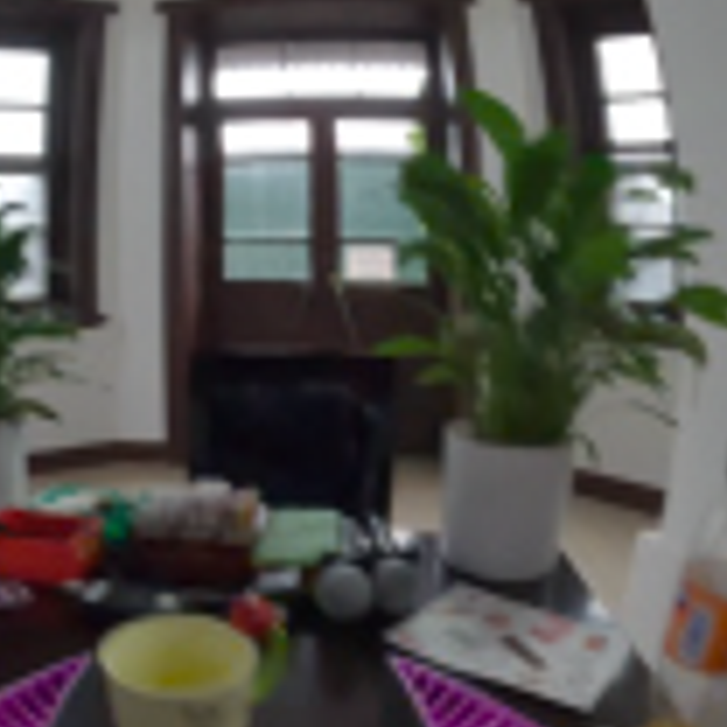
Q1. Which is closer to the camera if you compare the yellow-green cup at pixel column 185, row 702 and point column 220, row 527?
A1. the yellow-green cup at pixel column 185, row 702

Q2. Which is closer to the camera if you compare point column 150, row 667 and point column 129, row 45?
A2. point column 150, row 667

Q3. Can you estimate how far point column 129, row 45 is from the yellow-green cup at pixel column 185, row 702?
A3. approximately 451.4 centimeters

